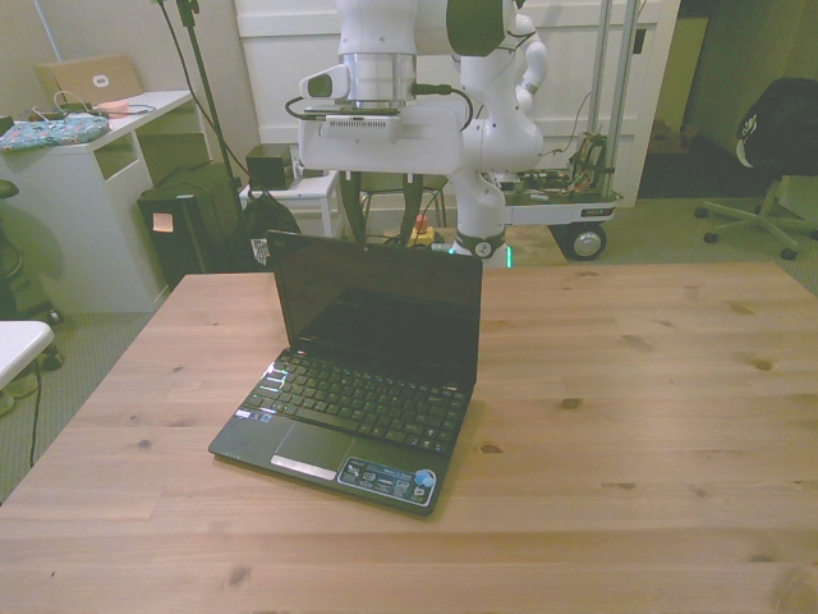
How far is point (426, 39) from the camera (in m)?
0.579
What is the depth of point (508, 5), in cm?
55.2
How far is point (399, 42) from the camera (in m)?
0.519
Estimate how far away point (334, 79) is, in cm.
54.4
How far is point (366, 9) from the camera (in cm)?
50.0
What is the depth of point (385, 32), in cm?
51.1
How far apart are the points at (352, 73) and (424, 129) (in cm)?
9.7
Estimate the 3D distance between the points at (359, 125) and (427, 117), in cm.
8.2
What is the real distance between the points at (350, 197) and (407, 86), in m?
0.148
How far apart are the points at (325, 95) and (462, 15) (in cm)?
17.2
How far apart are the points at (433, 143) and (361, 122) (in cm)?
9.0
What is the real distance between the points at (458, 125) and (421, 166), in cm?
6.1
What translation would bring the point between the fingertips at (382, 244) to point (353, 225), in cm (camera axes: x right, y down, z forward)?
-3.7, -2.3, -1.1
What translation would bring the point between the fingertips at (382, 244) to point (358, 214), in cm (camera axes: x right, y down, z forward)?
-3.0, -3.8, -1.0
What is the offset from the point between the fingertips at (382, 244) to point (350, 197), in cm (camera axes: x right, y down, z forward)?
-3.8, -5.6, -2.5
